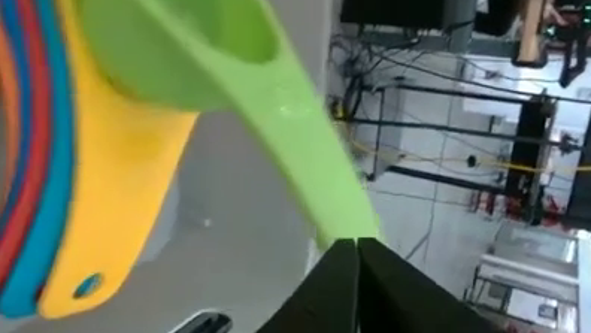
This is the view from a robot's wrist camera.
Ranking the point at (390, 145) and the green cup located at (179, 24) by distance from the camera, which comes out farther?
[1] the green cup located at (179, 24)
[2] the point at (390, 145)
2
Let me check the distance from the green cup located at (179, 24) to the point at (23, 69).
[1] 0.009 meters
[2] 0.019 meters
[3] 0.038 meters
3
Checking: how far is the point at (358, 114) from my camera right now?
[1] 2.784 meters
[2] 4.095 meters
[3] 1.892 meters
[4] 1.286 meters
1
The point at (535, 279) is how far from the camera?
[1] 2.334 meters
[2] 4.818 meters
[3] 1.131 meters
2
